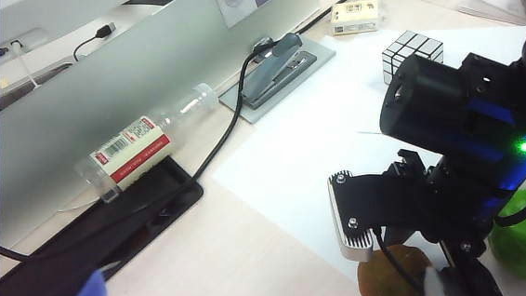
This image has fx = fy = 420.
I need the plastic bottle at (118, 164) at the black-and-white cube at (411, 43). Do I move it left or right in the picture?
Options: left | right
right
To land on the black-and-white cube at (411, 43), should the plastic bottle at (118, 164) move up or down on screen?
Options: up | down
up
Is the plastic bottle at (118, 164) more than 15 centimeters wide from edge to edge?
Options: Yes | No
No
